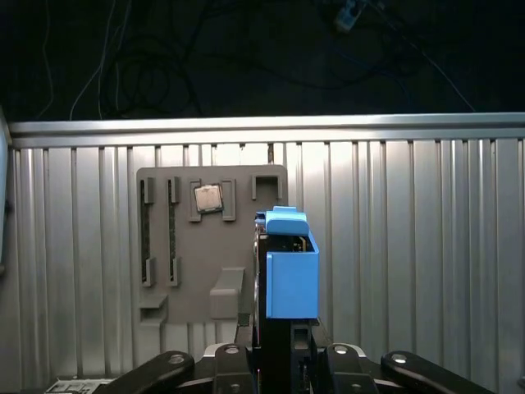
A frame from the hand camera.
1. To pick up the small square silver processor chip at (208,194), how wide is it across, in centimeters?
3.4 centimeters.
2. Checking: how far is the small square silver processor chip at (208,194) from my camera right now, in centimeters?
43.6 centimeters.
